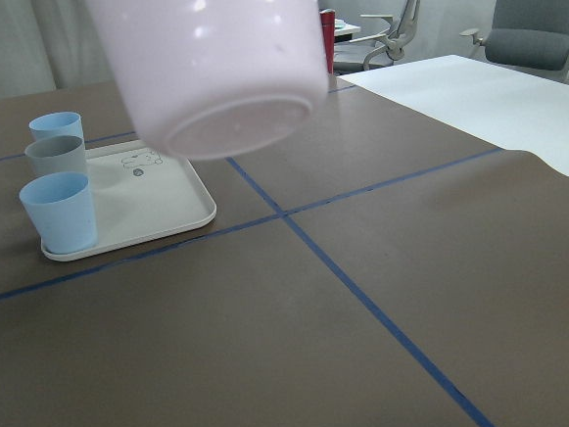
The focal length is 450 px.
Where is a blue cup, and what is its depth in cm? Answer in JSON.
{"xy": [56, 123], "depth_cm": 71.4}
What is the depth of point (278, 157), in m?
0.751
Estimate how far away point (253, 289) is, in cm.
48.0
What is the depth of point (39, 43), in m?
1.572
